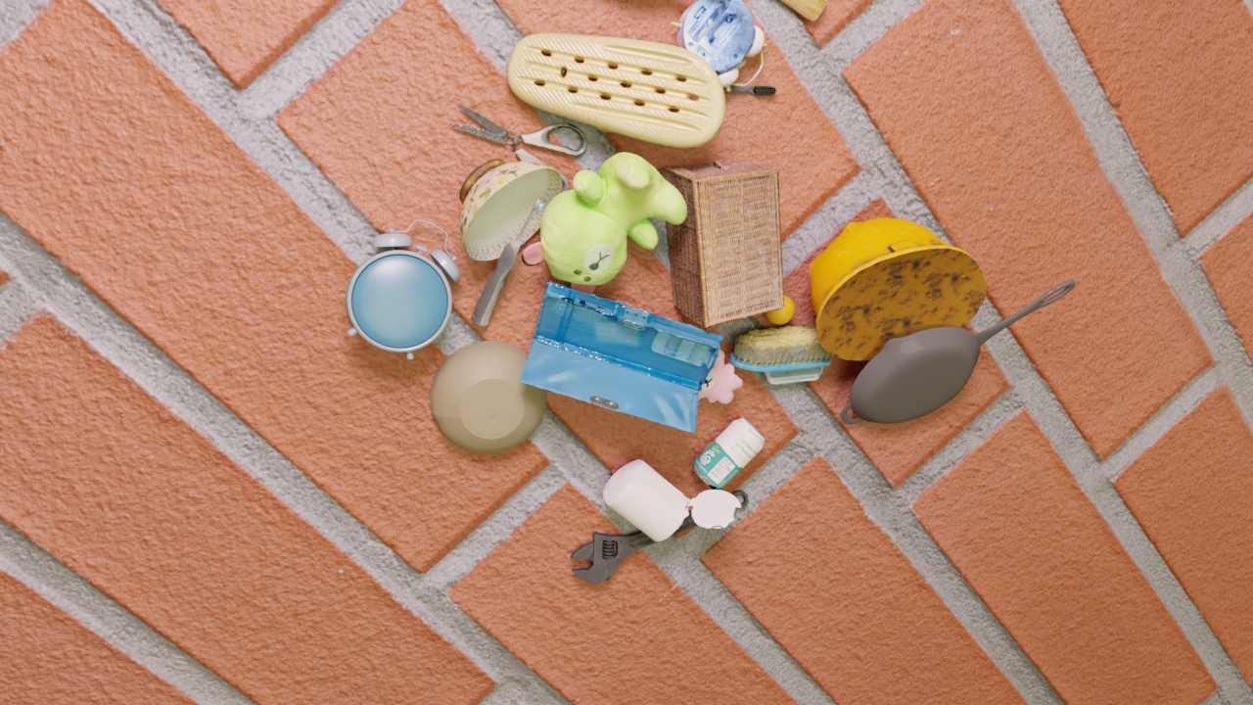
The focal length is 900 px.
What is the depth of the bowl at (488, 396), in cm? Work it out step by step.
Opposite edges: (430, 396), (546, 396)
Real size across the line of sight ≈ 14.9 cm
Apparent size = 546 - 430 = 116 px
Distance from the camera = focal length * real size / apparent size = 900 * 14.9 / 116 = 115.6 cm
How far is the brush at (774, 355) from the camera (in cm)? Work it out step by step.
Opposite edges: (732, 363), (828, 353)
Real size across the line of sight ≈ 13.2 cm
Apparent size = sqrt((828 - 732)^2 + (363 - 353)^2) = 97 px
Distance from the camera = focal length * real size / apparent size = 900 * 13.2 / 97 = 122.5 cm
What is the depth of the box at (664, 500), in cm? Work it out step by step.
Opposite edges: (605, 483), (731, 523)
Real size across the line of sight ≈ 17.8 cm
Apparent size = sqrt((731 - 605)^2 + (523 - 483)^2) = 132 px
Distance from the camera = focal length * real size / apparent size = 900 * 17.8 / 132 = 121.4 cm
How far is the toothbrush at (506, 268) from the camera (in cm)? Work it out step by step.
Opposite edges: (540, 199), (475, 325)
Real size across the line of sight ≈ 17.3 cm
Apparent size = sqrt((540 - 475)^2 + (325 - 199)^2) = 142 px
Distance from the camera = focal length * real size / apparent size = 900 * 17.3 / 142 = 109.6 cm
